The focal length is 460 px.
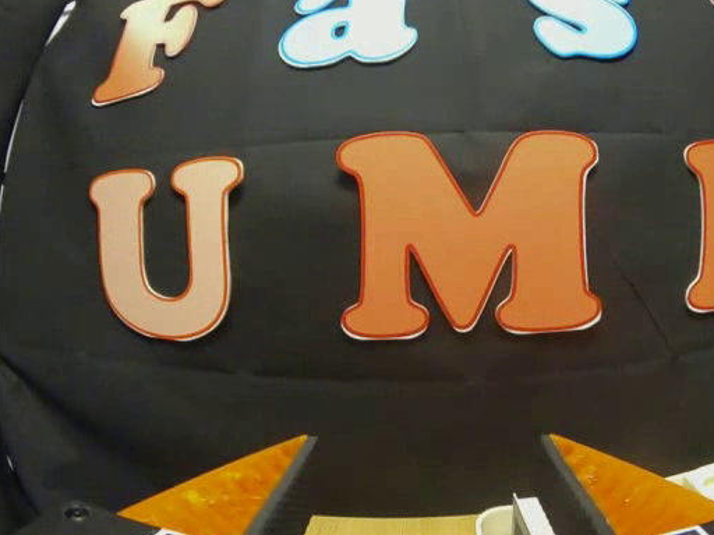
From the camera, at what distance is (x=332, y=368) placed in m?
0.616

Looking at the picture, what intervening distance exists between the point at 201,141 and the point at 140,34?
1.127ft

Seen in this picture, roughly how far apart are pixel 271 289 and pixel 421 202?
25.2 centimetres

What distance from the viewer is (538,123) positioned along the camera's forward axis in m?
0.557

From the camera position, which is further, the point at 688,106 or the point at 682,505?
the point at 688,106

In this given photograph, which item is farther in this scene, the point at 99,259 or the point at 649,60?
the point at 99,259

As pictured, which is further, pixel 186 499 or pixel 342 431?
pixel 342 431

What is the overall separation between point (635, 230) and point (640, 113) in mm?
207

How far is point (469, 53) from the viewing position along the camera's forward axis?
57.4 centimetres

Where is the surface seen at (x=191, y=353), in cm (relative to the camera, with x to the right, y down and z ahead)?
(-26.3, 15.4, 66.2)

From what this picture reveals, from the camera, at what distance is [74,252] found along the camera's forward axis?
71.4 cm

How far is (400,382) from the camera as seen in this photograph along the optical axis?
23.67 inches

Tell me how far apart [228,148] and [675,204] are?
68.0 cm

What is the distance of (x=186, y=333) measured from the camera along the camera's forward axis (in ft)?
2.163

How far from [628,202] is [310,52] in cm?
54.4

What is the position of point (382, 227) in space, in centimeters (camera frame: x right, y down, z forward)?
(3.4, -6.0, 59.2)

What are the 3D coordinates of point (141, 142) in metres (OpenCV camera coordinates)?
(-0.378, -0.234, 0.679)

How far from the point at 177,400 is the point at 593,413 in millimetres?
653

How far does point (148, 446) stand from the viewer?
69.7 centimetres

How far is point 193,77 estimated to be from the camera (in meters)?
0.661

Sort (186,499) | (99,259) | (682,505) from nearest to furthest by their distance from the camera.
(682,505)
(186,499)
(99,259)

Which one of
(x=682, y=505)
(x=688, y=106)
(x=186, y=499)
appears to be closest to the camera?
(x=682, y=505)

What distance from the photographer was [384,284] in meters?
0.593
